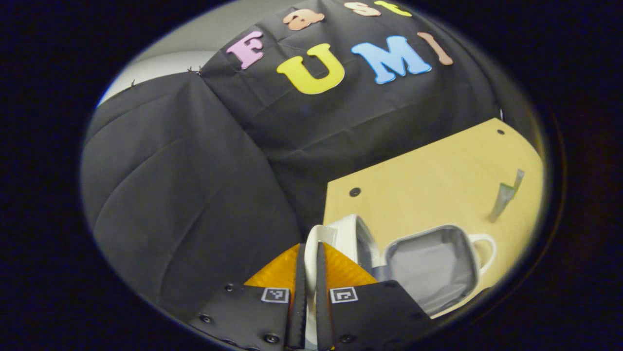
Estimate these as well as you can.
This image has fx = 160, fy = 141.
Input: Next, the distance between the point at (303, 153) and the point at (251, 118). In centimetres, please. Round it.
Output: about 49 centimetres
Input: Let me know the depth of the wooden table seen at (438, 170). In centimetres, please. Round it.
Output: about 49 centimetres
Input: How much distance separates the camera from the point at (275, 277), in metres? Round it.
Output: about 0.08 metres
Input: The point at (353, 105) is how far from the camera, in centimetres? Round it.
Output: about 80 centimetres
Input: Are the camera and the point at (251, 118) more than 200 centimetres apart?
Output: no
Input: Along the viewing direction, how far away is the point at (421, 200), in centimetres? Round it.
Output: about 46 centimetres
